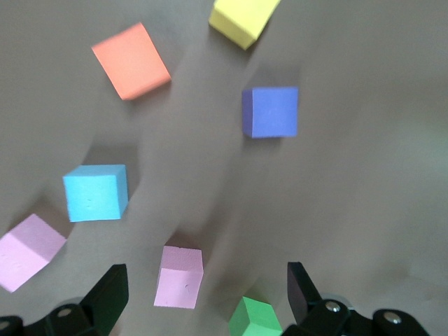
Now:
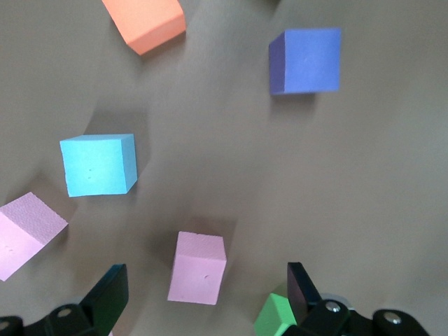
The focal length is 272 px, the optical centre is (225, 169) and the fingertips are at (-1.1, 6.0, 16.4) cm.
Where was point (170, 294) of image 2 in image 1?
[156, 300]
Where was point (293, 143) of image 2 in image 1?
[262, 172]
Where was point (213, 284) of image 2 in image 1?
[192, 291]
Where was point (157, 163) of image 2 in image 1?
[145, 189]
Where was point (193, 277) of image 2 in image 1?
[176, 286]
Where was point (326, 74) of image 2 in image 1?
[286, 123]
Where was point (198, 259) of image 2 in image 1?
[180, 271]
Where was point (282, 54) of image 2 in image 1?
[250, 106]
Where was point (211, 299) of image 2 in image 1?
[191, 304]
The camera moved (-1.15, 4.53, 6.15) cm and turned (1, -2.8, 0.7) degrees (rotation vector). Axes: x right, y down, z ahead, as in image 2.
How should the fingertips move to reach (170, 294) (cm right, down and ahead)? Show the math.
Same point in image 1: (156, 300)
Lens distortion: small, but the point shifts too little to triangulate reliably
Depth ~ 31.6 cm
Right of the camera ~ -6.5 cm
Down from the camera ~ 14.7 cm
Offset = (right, down, depth) - fingertips = (-6.5, 14.7, 31.6) - (-1.1, 6.0, 16.4) = (-5.4, 8.7, 15.2) cm
Between the fingers? no
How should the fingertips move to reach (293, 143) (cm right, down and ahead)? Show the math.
Same point in image 1: (262, 172)
Lens distortion: small
With the camera's turn undone = (262, 172) rotated by (-1, 2.8, -0.7) degrees = (276, 176)
Parallax in y = 176 - 143 = 33 px
Pixels from centre = 176 - 169 = 7 px
Depth = (focal length * move down - pixels from centre * move ahead) / parallax = (272 * 4.53 - 7 * 6.15) / 33 = (1232.16 - 43.05) / 33 = 1189.11 / 33 = 36.0 cm
Right of the camera = (x - centre x) * depth / focal length = (293 - 225) * 36.0 / 272 = 9.0 cm
Down from the camera = (y - centre y) * depth / focal length = (143 - 169) * 36.0 / 272 = -3.4 cm
Offset = (right, down, depth) - fingertips = (9.0, -3.4, 36.0) - (-1.1, 6.0, 16.4) = (10.1, -9.4, 19.6) cm
Between the fingers? no
